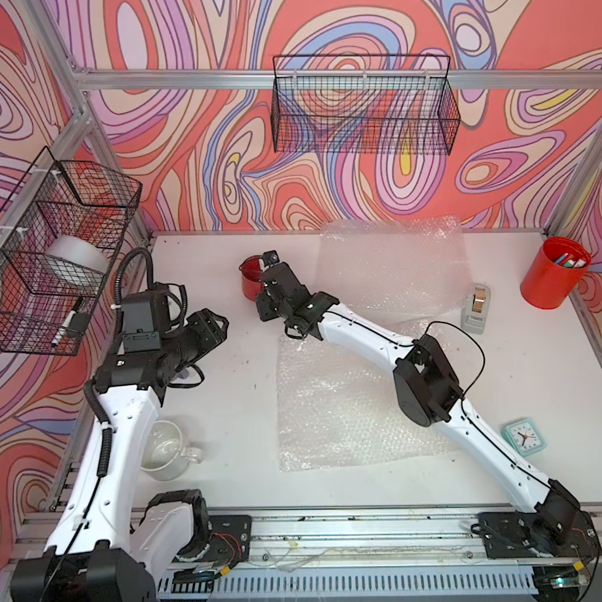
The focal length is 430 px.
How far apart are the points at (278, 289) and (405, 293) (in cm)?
38.1
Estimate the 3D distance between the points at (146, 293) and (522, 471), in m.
0.64
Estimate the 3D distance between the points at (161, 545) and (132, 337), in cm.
26.6
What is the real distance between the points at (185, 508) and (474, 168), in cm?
98.9
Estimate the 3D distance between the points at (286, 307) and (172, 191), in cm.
55.6
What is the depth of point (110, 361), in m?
0.54
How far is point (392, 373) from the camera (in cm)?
65.5
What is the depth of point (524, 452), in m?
0.82
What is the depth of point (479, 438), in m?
0.67
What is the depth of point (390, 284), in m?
1.10
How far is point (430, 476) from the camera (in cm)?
82.2
